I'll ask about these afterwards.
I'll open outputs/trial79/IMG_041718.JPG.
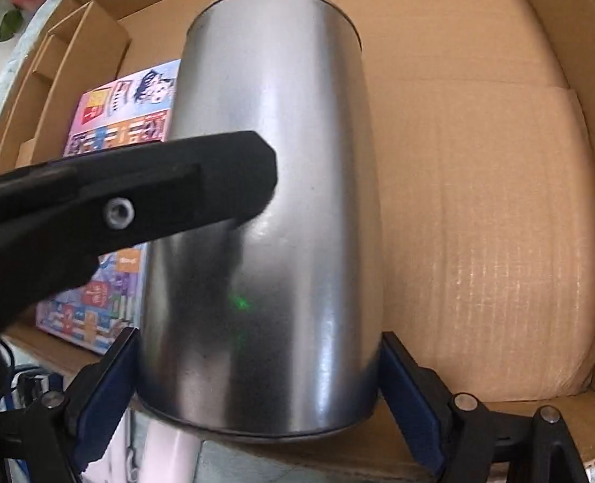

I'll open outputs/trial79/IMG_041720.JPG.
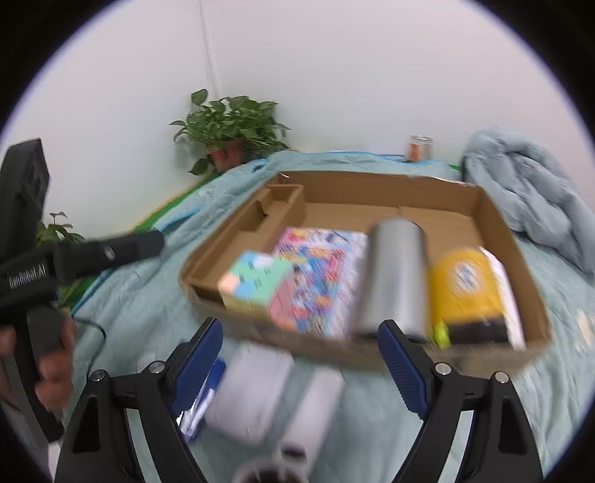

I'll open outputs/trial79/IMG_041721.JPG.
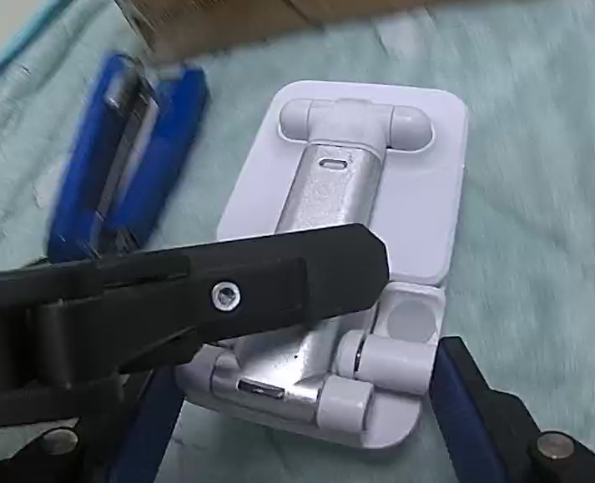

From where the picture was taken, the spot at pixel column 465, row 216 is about 167 millimetres away.
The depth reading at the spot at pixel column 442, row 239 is 135 millimetres.
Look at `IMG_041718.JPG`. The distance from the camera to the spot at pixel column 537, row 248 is 143 millimetres.
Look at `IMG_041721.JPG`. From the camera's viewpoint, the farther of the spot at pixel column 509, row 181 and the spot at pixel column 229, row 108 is the spot at pixel column 229, row 108.
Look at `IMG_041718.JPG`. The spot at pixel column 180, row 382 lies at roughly 79 millimetres from the camera.
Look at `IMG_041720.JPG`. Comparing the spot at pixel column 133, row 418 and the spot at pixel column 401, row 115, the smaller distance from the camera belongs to the spot at pixel column 133, row 418.
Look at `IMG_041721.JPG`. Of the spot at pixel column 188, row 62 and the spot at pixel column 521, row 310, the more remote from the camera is the spot at pixel column 188, row 62.
